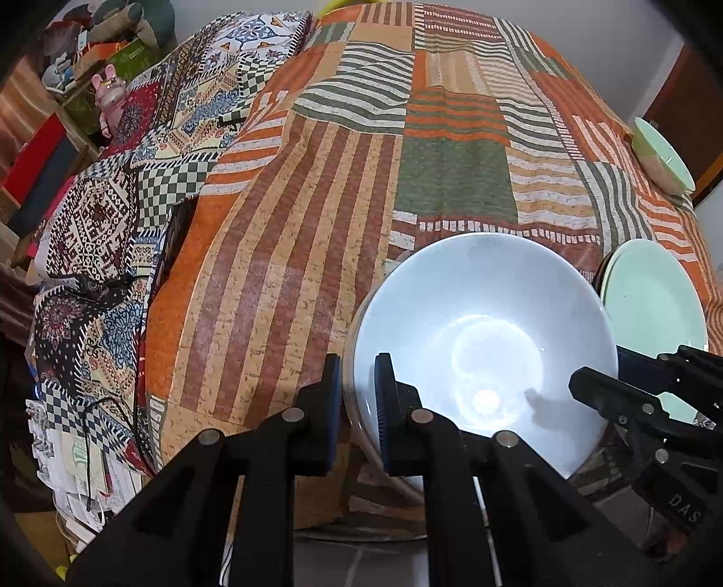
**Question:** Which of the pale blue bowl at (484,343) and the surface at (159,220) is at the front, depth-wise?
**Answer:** the pale blue bowl at (484,343)

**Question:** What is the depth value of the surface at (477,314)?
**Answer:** 15.6 cm

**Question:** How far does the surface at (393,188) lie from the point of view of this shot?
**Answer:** 22.7 cm

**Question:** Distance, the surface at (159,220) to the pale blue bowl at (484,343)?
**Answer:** 41.3 cm

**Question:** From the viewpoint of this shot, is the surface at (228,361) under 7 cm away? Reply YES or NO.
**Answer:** NO

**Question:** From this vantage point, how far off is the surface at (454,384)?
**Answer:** 14.6 cm

